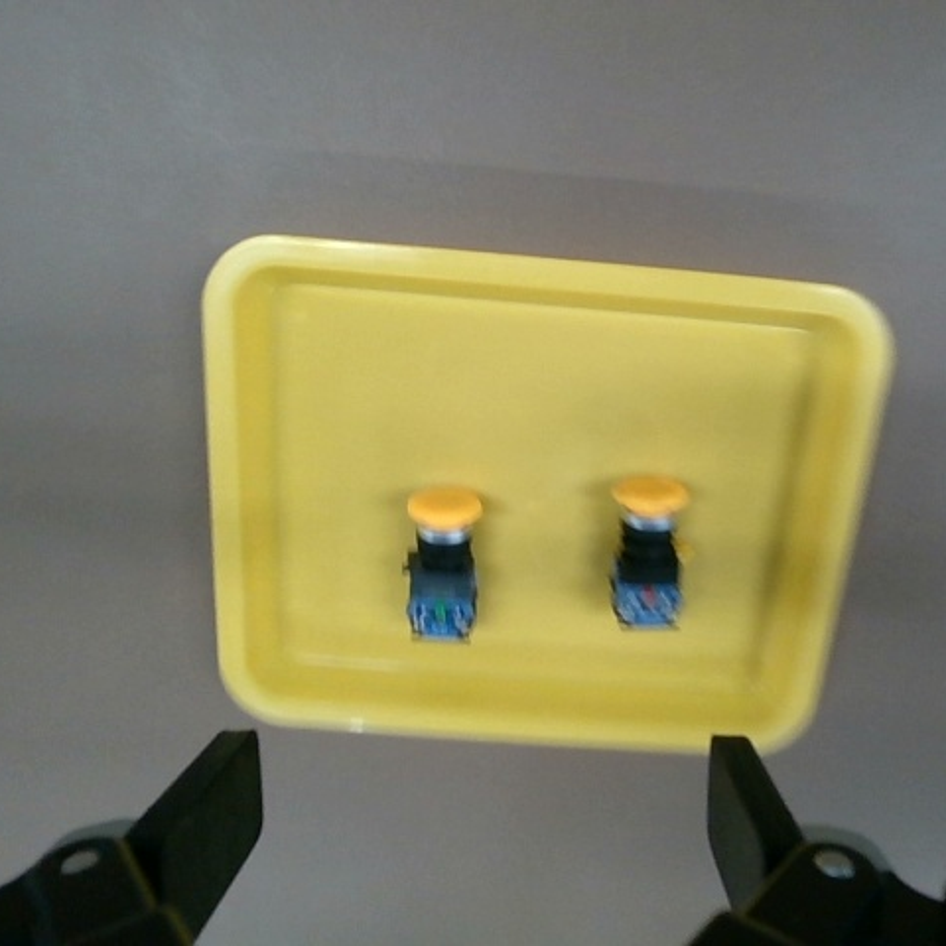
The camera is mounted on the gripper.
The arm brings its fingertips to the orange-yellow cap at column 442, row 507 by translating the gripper 1.6 inches to the left, 0.6 inches up and 9.4 inches forward.
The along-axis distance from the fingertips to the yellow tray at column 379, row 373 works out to 9.5 inches.
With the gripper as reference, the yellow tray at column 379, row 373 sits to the left.
